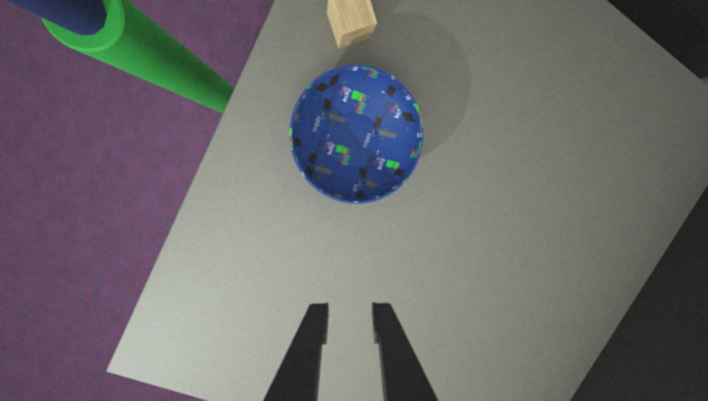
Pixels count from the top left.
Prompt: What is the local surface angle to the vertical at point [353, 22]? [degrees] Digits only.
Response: 90

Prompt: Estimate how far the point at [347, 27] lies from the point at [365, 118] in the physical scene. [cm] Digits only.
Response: 11.6

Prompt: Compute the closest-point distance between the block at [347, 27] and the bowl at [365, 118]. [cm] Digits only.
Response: 3.9

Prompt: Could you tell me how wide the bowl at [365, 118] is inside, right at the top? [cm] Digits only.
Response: 17.1

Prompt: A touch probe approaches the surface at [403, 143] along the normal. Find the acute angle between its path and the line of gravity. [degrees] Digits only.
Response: 44

